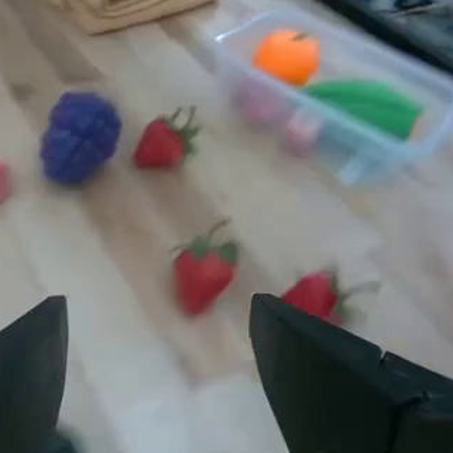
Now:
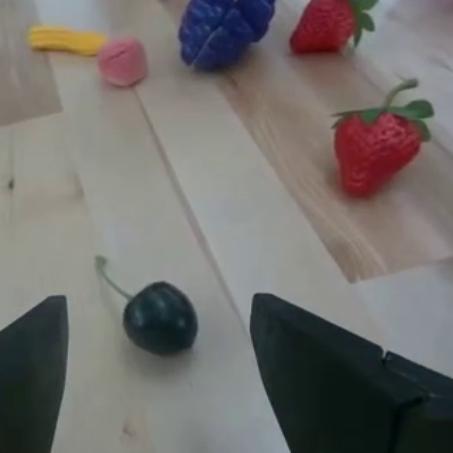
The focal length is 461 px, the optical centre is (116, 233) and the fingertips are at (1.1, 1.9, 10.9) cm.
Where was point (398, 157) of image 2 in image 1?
[218, 287]
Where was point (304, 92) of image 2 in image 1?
[146, 207]
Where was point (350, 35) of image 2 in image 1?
[179, 158]
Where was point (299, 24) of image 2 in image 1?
[140, 145]
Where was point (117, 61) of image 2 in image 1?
out of view
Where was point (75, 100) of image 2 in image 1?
out of view
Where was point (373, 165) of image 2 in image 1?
[201, 294]
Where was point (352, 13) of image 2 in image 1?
[179, 141]
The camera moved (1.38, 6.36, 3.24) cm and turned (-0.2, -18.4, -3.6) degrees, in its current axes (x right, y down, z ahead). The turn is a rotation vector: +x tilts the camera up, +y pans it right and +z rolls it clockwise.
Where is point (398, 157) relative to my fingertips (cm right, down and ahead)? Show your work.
Same point in image 1: (218, 287)
Lens distortion: small
Without the rotation = (218, 287) rotated by (0.2, 18.4, 3.6) degrees = (387, 305)
Shift in y = 305 - 157 = 148 px
Pixels from centre = 305 - 233 = 72 px
Depth = (focal length * move down - pixels from centre * move ahead) / shift = (461 * 6.36 - 72 * 3.24) / 148 = (2931.96 - 233.28) / 148 = 2698.68 / 148 = 18.2 cm
Right of the camera = (x - centre x) * depth / focal length = (398 - 116) * 18.2 / 461 = 11.1 cm
Down from the camera = (y - centre y) * depth / focal length = (157 - 233) * 18.2 / 461 = -3.0 cm
Offset = (right, down, depth) - fingertips = (11.1, -3.0, 18.2) - (1.1, 1.9, 10.9) = (10.0, -4.9, 7.3) cm
Between the fingers? no
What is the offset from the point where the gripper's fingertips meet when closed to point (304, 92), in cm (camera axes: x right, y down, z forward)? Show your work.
Same point in image 1: (146, 207)
Lens distortion: small
Without the rotation = (146, 207) rotated by (0.2, 18.4, 3.6) degrees = (305, 210)
Shift in y = 210 - 92 = 118 px
Pixels from centre = 210 - 233 = -23 px
Depth = (focal length * move down - pixels from centre * move ahead) / shift = (461 * 6.36 - (-23) * 3.24) / 118 = (2931.96 - (-74.52)) / 118 = 3006.48 / 118 = 25.5 cm
Right of the camera = (x - centre x) * depth / focal length = (304 - 116) * 25.5 / 461 = 10.4 cm
Down from the camera = (y - centre y) * depth / focal length = (92 - 233) * 25.5 / 461 = -7.8 cm
Offset = (right, down, depth) - fingertips = (10.4, -7.8, 25.5) - (1.1, 1.9, 10.9) = (9.3, -9.7, 14.6) cm
Between the fingers? no
